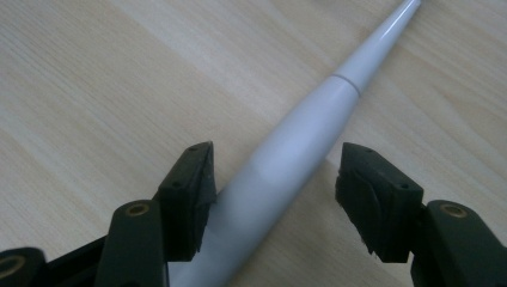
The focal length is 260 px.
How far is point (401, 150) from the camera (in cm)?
12.4
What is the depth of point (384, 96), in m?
0.13
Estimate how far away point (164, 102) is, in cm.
12.8
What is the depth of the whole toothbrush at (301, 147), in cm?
11.6
